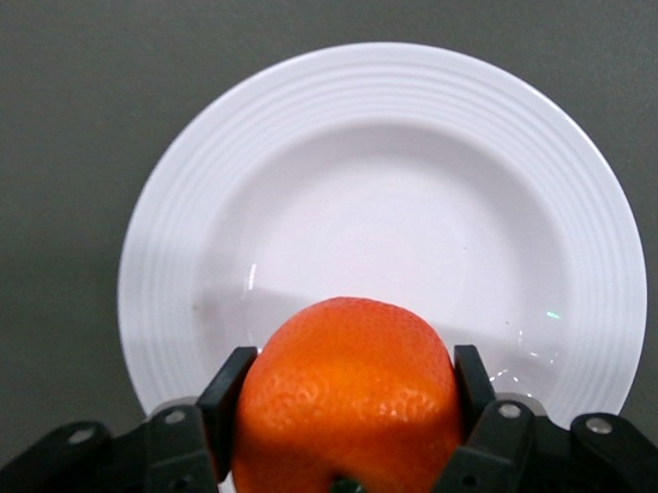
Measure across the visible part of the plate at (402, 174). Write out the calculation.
True span ≈ 21.0 cm
Edges: (130, 223), (639, 239)
Span in pixels = sqrt((639 - 130)^2 + (239 - 223)^2) = 509 px
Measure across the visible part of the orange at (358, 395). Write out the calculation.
True span ≈ 5.6 cm
Edges: (240, 395), (456, 395)
Span in pixels = 456 - 240 = 216 px
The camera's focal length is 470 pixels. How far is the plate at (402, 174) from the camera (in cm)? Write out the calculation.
Depth = focal length * true span / span in pixels = 470 * 21.0 / 509 = 19.4 cm
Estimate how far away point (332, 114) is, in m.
0.19
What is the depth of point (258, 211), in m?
0.20
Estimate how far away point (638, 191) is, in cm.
22.1
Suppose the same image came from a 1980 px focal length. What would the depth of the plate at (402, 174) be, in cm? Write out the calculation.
Depth = focal length * true span / span in pixels = 1980 * 21.0 / 509 = 81.7 cm
